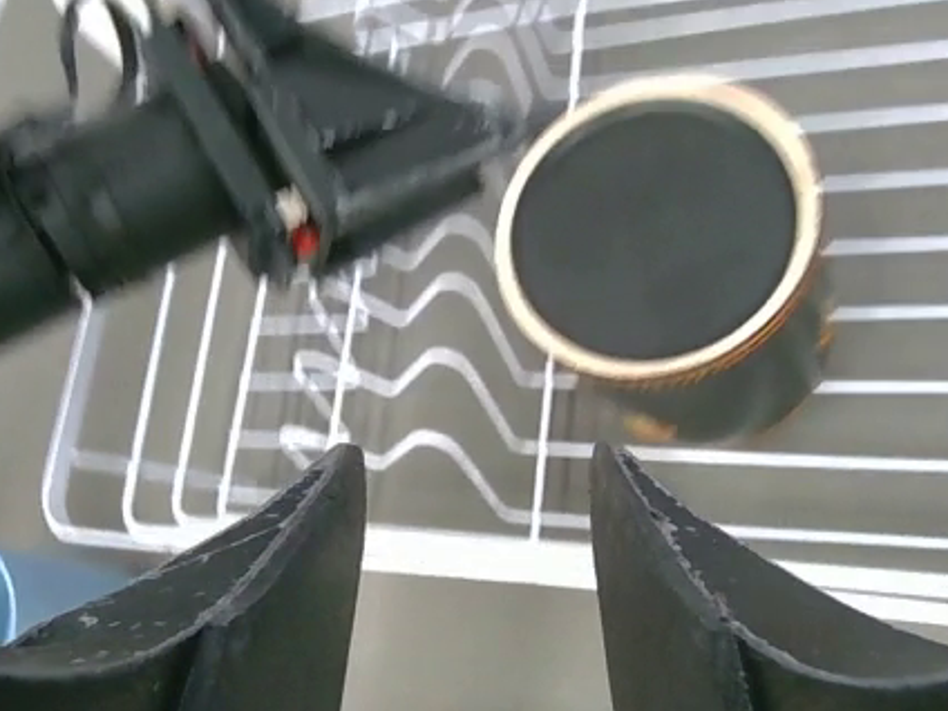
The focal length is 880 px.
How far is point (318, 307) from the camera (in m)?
0.479
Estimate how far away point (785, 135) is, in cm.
26.7
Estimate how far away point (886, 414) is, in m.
0.356
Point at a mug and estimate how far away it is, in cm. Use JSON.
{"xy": [660, 217], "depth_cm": 27.6}
